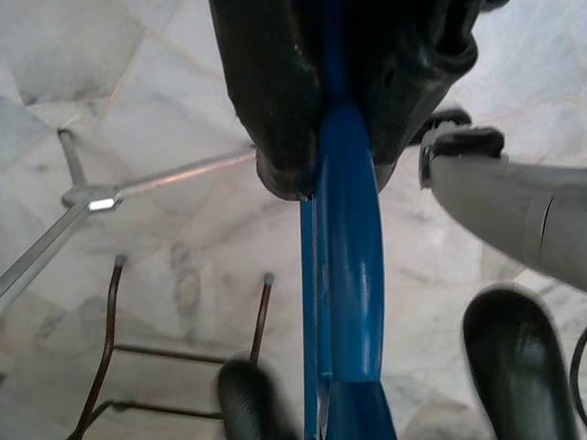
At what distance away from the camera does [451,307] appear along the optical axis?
0.960 m

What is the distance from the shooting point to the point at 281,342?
1.042 m

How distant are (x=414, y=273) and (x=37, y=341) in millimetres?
1113

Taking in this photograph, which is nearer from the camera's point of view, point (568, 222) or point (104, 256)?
point (568, 222)

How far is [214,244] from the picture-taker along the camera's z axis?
90.3cm

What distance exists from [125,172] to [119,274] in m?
0.277

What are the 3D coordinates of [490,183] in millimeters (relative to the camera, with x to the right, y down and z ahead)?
(165, -36, 301)

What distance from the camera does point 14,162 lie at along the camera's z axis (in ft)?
2.723

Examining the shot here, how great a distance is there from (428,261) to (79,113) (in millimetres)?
877

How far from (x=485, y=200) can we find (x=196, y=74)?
622 mm

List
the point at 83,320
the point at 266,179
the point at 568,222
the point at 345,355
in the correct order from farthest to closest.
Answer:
the point at 83,320 → the point at 568,222 → the point at 266,179 → the point at 345,355

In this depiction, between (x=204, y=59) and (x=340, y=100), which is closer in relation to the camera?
(x=340, y=100)

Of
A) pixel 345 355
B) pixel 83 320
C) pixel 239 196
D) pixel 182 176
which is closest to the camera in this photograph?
pixel 345 355

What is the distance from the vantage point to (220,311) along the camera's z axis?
0.998 meters

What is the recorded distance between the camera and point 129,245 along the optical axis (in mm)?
912

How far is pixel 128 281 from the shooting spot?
0.963 m

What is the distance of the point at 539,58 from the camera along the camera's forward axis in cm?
67.1

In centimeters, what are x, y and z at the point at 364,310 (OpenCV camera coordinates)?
(1.2, 1.4, 6.1)

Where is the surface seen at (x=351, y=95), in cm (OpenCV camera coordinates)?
(1.0, -2.4, 6.6)

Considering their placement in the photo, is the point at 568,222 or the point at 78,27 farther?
the point at 78,27

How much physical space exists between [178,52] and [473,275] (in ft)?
2.809

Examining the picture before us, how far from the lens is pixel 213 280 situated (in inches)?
37.52

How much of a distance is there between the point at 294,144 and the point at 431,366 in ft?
3.801
